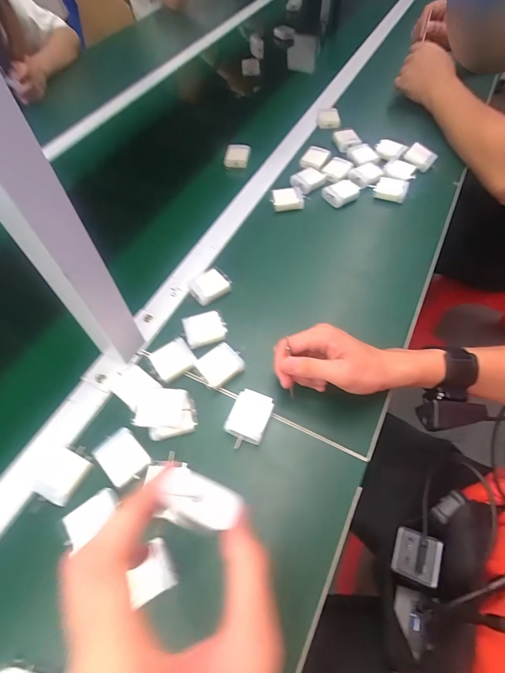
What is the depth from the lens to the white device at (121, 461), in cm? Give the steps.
Opposite edges: (107, 438), (137, 476)
True size across the line of sight ≈ 5.1 cm
Apparent size = √((137 − 107)² + (476 − 438)²) = 48 px
Focal length ≈ 350 px
Depth = focal length × true size / apparent size = 350 × 5.1 / 48 = 37.2 cm
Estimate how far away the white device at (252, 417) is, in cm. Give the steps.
Opposite edges: (258, 392), (239, 443)
True size across the line of sight ≈ 6.0 cm
Apparent size = √((258 − 239)² + (443 − 392)²) = 54 px
Depth = focal length × true size / apparent size = 350 × 6.0 / 54 = 38.9 cm
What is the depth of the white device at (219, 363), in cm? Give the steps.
Opposite edges: (202, 379), (238, 354)
True size across the line of sight ≈ 5.2 cm
Apparent size = √((238 − 202)² + (379 − 354)²) = 44 px
Depth = focal length × true size / apparent size = 350 × 5.2 / 44 = 41.4 cm
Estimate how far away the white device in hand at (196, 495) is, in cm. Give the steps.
Opposite edges: (160, 484), (238, 519)
True size across the line of sight ≈ 4.7 cm
Apparent size = √((238 − 160)² + (519 − 484)²) = 85 px
Depth = focal length × true size / apparent size = 350 × 4.7 / 85 = 19.4 cm
